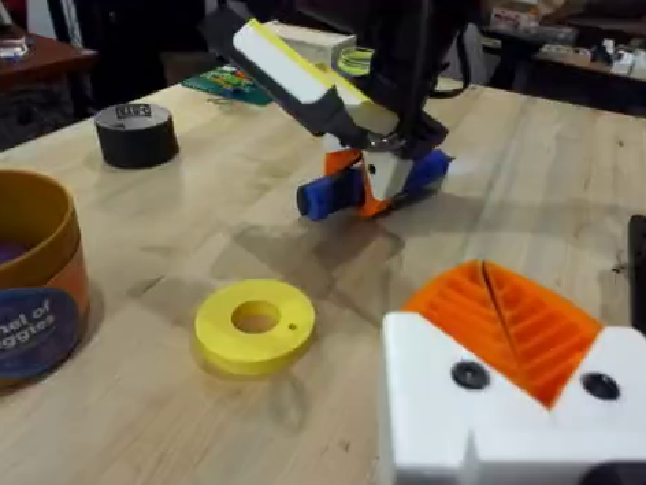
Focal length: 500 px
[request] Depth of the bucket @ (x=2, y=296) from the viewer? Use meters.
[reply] Around 0.279 m.
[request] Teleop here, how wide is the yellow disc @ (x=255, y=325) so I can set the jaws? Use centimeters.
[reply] About 8.4 cm across.
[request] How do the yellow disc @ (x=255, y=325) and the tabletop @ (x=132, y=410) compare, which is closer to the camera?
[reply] Pretty sure it's the tabletop.
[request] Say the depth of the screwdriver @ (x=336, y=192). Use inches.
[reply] About 19.0 in from the camera.
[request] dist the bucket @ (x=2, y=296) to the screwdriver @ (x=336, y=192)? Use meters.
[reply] approx 0.283 m
